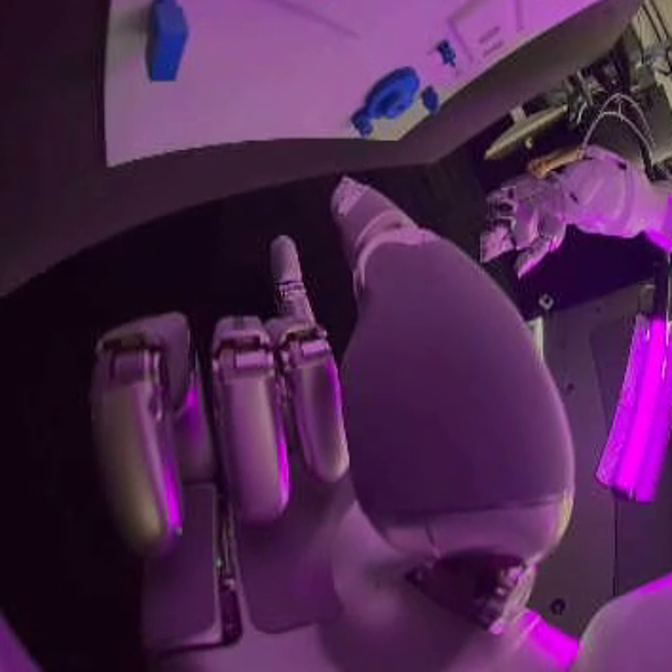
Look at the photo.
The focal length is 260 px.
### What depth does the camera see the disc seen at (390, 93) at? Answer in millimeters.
195

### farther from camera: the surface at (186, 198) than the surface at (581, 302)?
No

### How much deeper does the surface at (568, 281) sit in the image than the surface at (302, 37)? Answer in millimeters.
1845

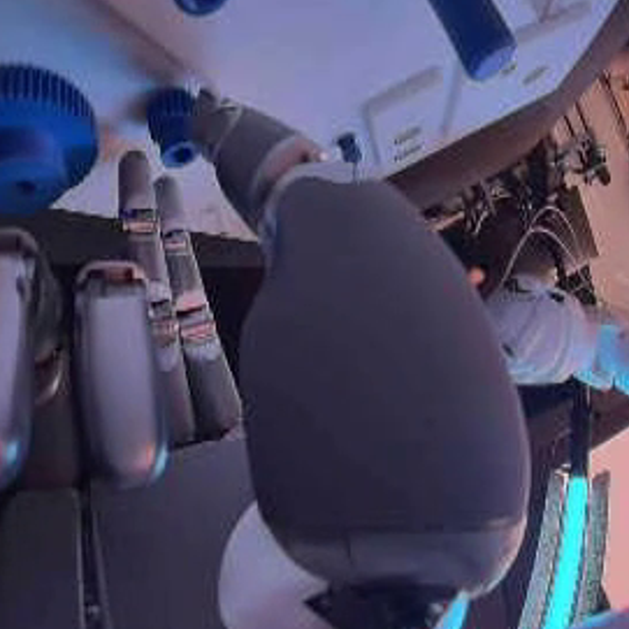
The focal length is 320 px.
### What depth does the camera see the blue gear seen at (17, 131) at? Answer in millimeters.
59

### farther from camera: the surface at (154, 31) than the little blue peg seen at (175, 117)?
No

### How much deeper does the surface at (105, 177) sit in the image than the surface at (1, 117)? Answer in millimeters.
73

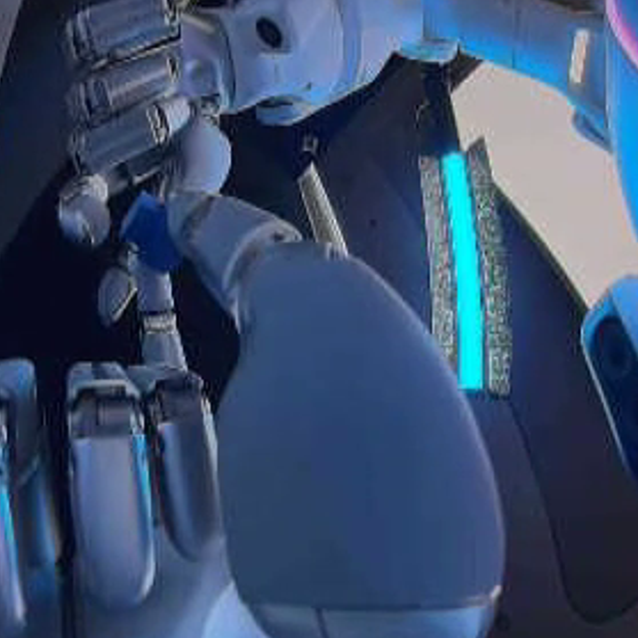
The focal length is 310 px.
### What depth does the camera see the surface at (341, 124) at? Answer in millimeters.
2688

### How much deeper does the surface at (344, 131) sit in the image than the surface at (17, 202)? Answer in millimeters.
2459

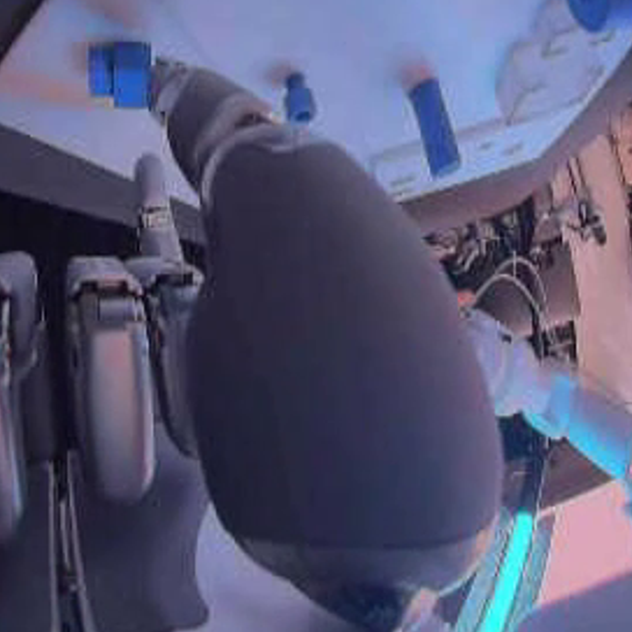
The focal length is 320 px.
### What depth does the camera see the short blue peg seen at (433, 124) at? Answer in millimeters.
138

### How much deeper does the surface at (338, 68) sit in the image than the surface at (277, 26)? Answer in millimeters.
30

